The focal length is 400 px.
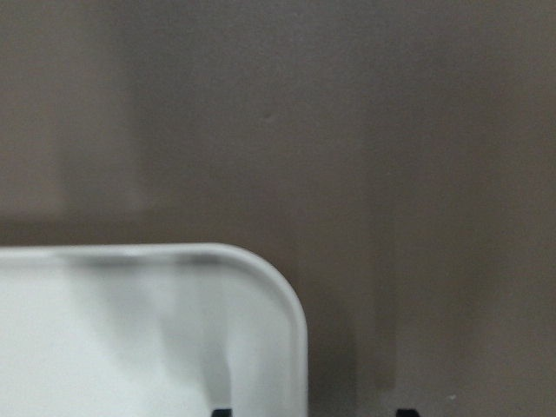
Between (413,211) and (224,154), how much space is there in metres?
0.073

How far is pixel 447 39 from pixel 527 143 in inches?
1.87

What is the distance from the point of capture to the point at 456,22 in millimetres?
138

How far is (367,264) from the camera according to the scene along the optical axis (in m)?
0.152

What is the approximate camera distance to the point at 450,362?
0.516 feet

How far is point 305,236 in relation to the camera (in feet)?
0.493

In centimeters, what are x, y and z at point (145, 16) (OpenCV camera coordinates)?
(-4.6, -6.6, 13.9)

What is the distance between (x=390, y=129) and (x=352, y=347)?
3.31 inches

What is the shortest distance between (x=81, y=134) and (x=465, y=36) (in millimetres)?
140

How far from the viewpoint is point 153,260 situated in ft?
0.493

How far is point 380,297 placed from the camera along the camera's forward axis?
0.154 metres

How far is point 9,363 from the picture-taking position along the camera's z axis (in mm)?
154

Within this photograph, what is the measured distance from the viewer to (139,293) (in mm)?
152

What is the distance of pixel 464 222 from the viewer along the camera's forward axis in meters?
0.149

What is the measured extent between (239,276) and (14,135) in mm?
96

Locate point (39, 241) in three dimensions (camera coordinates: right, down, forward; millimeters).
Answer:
(-90, 13, 151)

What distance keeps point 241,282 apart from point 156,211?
4.1cm

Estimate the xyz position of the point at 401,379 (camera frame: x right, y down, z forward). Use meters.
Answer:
(0.048, 0.068, 0.158)
